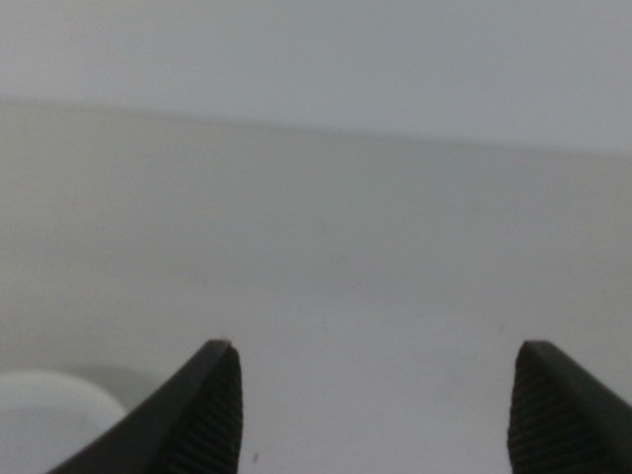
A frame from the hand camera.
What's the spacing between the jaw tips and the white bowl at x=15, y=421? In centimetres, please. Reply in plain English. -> My estimate: 38.8 cm.
